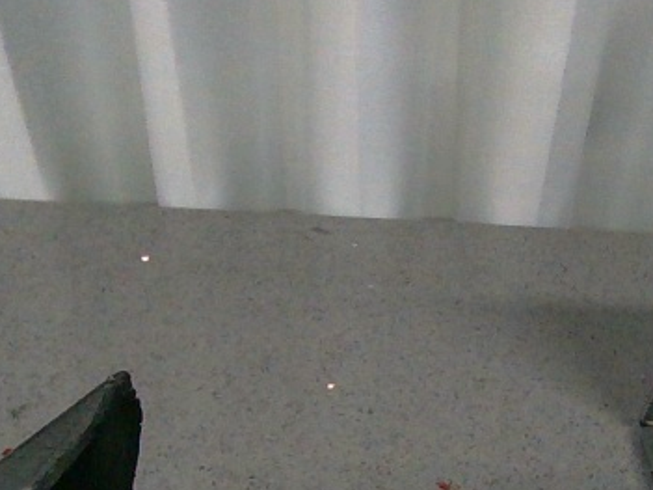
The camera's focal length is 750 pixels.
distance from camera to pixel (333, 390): 46.0 centimetres
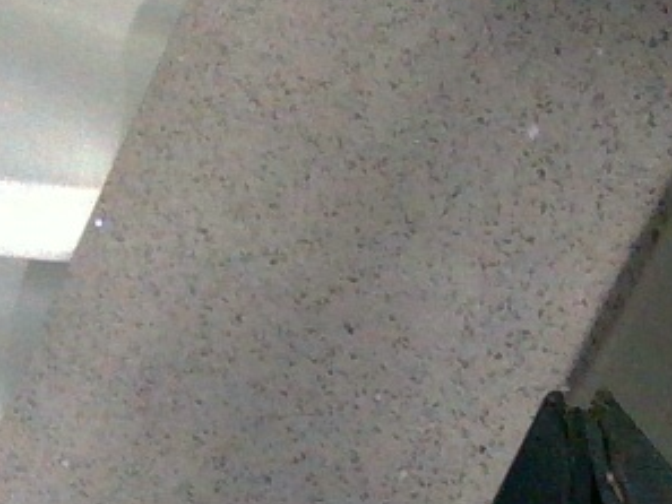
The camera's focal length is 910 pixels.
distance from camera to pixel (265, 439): 34.2 centimetres
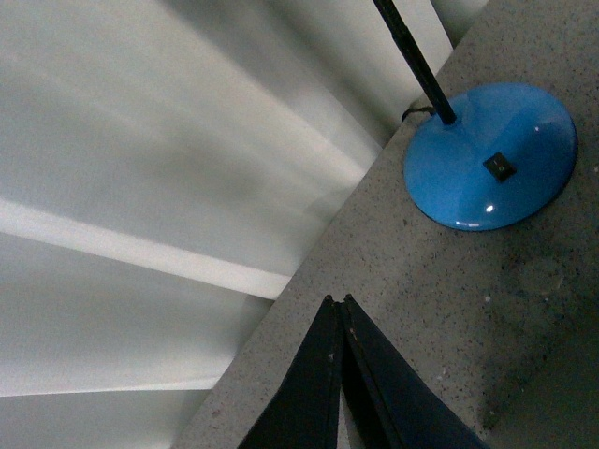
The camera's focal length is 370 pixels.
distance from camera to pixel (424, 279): 33.2 centimetres
